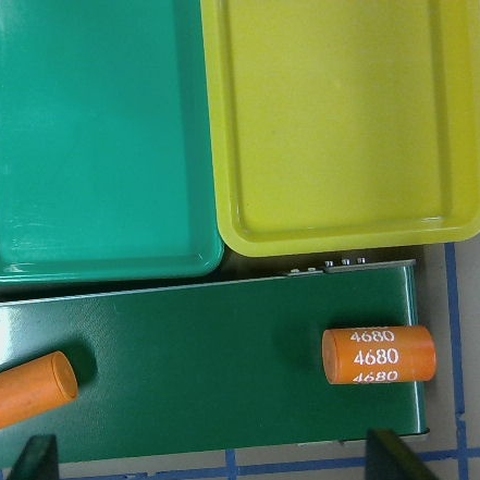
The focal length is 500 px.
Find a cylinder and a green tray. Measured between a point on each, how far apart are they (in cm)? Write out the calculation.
Cylinder: pixel (376, 354), depth ~ 42.9 cm
Green tray: pixel (87, 160), depth ~ 52.0 cm
Gap in the image plane ~ 31.9 cm
Depth gap = 52.0 - 42.9 = 9.1 cm
Total distance = sqrt(gap in the image plane**2 + depth gap**2) = sqrt(31.9**2 + 9.1**2) = 33.2 cm
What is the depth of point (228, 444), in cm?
45.5
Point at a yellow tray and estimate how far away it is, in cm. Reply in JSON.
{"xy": [351, 125], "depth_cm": 51.2}
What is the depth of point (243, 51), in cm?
51.0
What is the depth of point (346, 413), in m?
0.454
